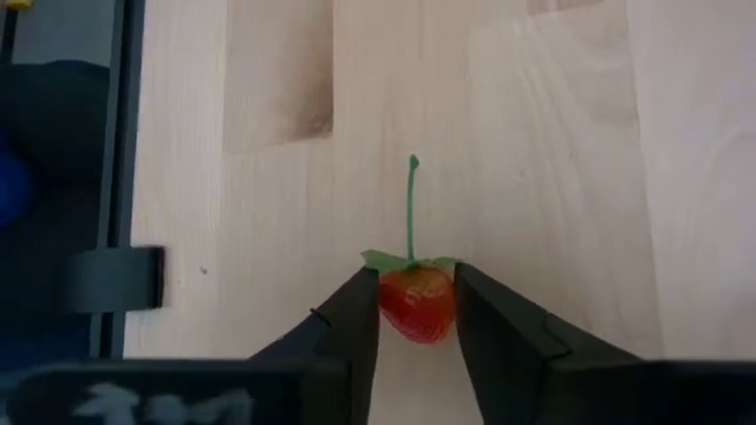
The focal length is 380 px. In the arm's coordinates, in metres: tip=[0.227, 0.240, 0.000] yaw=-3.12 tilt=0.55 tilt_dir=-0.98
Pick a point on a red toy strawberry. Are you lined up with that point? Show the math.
Red toy strawberry: at (416, 309)
Where the gripper would land: (415, 278)
Gap right in the picture: about 0.001 m
Gap up in the picture: about -0.008 m
Picture right, in the arm's axes = (cos(yaw), sin(yaw)) = (cos(-3.12), sin(-3.12)) = (-1.000, -0.022)
Picture up, in the arm's axes = (-sin(yaw), cos(yaw)) = (0.022, -1.000)
Move = gap right * picture right + gap up * picture up = 0.001 * (-1.000, -0.022) + (-0.008) * (0.022, -1.000) = (-0.001, 0.008) m
Goal = tip + move = (0.227, 0.240) + (-0.001, 0.008) = (0.226, 0.248) m
Distance to move = sqrt((-0.001)^2 + 0.008^2) = 0.008 m
Lined up (within 0.02 m)? 0.008 < 0.02, so yes
